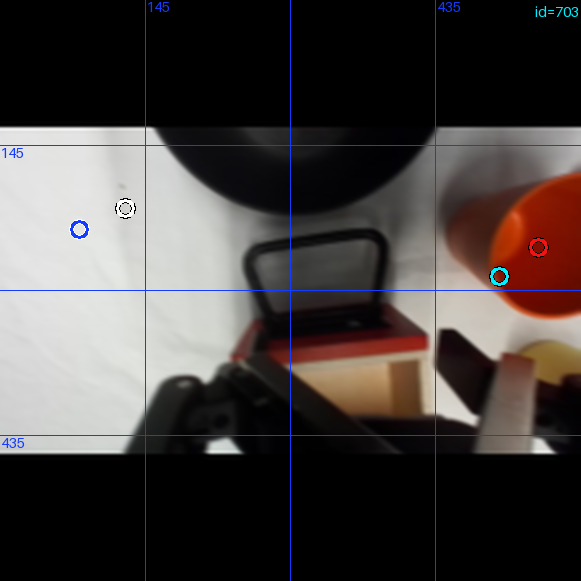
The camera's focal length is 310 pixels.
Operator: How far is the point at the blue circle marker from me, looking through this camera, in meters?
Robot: Approx. 0.256 meters
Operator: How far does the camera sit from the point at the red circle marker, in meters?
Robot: Approx. 0.231 meters
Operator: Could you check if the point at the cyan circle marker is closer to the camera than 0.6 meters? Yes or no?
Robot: Yes
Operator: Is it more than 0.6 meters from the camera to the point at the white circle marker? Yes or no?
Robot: No
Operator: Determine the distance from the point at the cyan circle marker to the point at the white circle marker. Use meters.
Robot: Approx. 0.295 meters
